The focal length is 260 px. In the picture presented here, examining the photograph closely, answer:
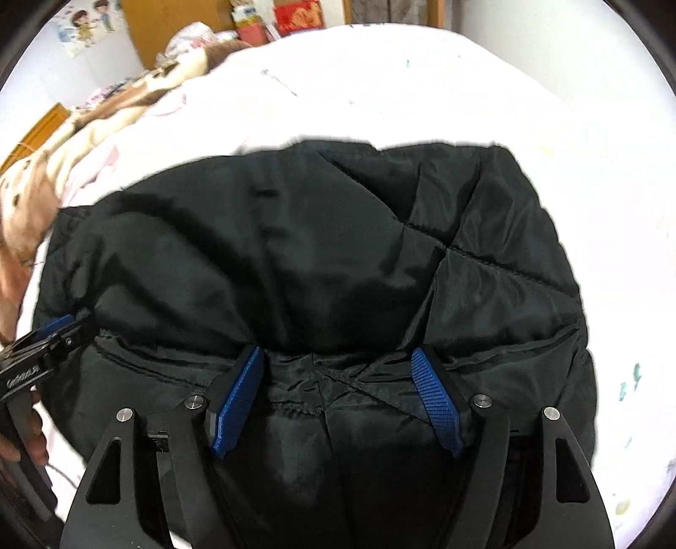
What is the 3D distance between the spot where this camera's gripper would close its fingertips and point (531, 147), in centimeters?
28.6

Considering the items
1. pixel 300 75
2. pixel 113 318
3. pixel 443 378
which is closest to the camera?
pixel 443 378

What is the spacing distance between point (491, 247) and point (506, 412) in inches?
3.31

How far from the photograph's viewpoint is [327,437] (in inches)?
3.92

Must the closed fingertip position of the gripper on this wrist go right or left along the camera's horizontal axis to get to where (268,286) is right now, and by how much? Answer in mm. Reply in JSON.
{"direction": "left", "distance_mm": 31}

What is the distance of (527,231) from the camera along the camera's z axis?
11.2 cm

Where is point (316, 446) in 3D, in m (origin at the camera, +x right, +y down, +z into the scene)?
(-0.008, 0.071, 0.097)

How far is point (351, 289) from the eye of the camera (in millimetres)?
109

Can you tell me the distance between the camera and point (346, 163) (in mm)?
112

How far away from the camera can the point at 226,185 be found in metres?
0.107

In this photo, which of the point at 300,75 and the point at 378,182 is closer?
the point at 378,182

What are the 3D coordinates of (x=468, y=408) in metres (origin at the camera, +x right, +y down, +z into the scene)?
(0.041, 0.038, 0.066)

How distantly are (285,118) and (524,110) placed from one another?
32.6 centimetres

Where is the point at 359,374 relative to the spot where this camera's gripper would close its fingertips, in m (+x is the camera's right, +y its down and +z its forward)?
(0.010, 0.006, -0.014)

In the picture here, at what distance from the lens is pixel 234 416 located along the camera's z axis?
73 mm

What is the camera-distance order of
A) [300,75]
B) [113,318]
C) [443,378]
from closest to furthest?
[443,378] < [113,318] < [300,75]

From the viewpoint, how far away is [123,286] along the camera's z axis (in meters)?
0.109

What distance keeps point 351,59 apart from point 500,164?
464mm

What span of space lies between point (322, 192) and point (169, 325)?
10.0 centimetres

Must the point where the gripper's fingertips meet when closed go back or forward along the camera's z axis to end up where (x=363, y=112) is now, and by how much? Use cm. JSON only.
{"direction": "forward", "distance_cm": 14.9}

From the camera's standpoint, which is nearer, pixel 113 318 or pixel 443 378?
pixel 443 378

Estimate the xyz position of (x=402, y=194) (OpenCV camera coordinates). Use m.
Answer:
(0.031, -0.042, 0.114)

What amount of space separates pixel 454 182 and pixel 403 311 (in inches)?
2.77

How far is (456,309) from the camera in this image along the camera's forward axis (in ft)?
0.363

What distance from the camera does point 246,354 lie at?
10.0 centimetres

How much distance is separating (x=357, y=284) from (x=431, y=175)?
0.066 meters

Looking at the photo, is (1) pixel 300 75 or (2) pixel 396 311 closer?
(2) pixel 396 311
